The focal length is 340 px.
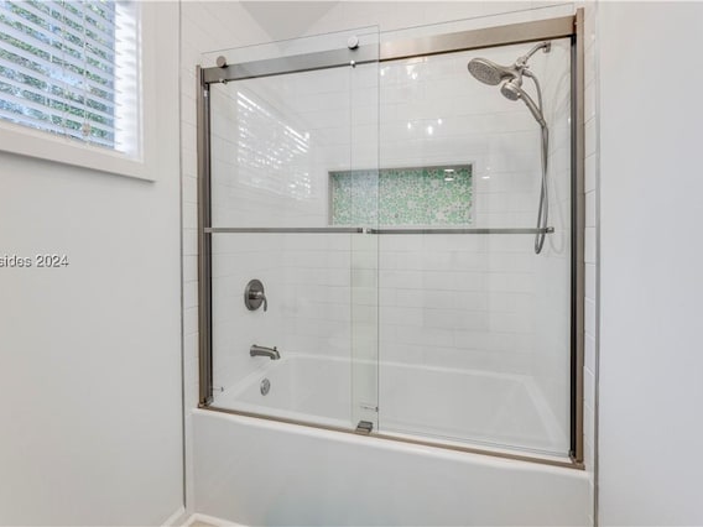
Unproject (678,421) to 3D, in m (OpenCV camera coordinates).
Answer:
(0.63, 0.30, 0.62)

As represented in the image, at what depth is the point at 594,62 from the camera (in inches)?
42.8

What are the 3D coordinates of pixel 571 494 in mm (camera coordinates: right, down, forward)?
(738, 773, 1093)

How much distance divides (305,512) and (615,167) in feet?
5.42

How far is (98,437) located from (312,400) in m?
0.80

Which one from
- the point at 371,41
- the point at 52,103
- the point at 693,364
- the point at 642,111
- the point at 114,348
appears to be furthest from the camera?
the point at 371,41

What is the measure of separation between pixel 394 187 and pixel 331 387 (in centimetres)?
116

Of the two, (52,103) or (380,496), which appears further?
(380,496)

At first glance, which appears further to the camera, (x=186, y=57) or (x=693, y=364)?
(x=186, y=57)

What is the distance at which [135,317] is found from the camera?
4.22ft

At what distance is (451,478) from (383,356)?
77cm

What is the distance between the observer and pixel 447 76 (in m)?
1.70

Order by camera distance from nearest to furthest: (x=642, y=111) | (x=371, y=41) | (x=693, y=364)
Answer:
1. (x=693, y=364)
2. (x=642, y=111)
3. (x=371, y=41)

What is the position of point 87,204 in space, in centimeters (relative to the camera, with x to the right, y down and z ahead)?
(-83, -19, 111)

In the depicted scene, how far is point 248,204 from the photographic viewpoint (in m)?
1.74

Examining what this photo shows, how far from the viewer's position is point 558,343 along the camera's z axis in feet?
4.56

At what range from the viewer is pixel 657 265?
0.70 metres

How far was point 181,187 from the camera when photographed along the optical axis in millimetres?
1490

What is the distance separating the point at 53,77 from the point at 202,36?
0.80 metres

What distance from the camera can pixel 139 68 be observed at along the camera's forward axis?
128 cm

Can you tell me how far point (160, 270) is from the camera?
1.39 meters

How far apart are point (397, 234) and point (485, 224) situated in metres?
0.49

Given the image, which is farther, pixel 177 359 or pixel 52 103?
pixel 177 359
